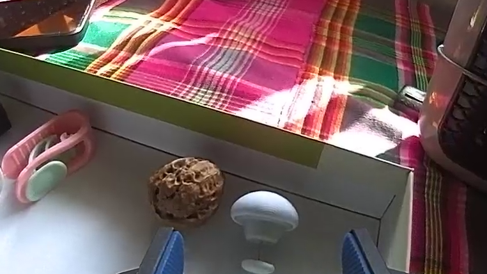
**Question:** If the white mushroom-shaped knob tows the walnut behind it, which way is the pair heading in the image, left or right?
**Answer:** right

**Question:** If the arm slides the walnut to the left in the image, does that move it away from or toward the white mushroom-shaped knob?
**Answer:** away from

